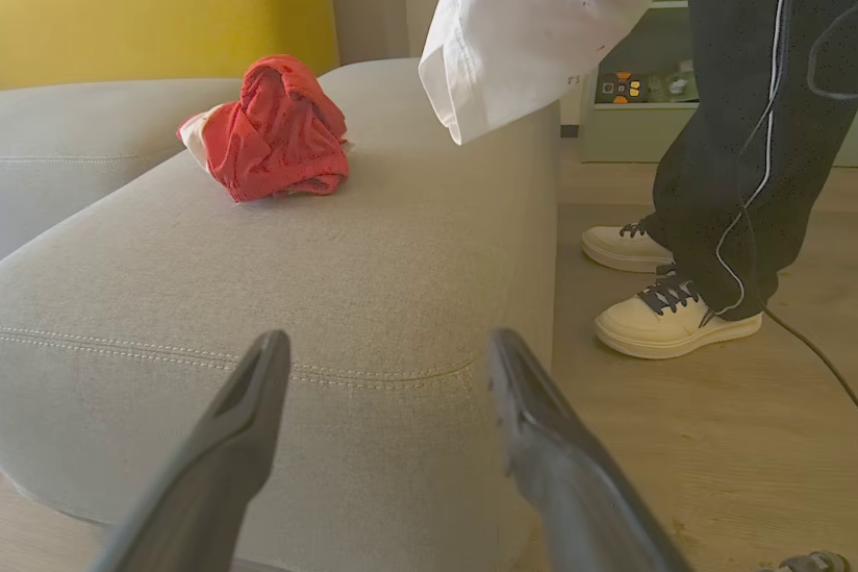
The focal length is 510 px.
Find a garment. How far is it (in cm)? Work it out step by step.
Pixel: (265, 141)
Endpoints: (224, 185), (328, 98)
Size in the image = sqrt((328 - 224)**2 + (185 - 98)**2) = 136 px
Actual size ~ 12.6 cm
Depth = focal length * actual size / size in the image = 510 * 12.6 / 136 = 47.2 cm
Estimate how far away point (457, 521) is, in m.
0.373
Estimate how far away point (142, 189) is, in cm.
58.6
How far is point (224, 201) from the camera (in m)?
0.520
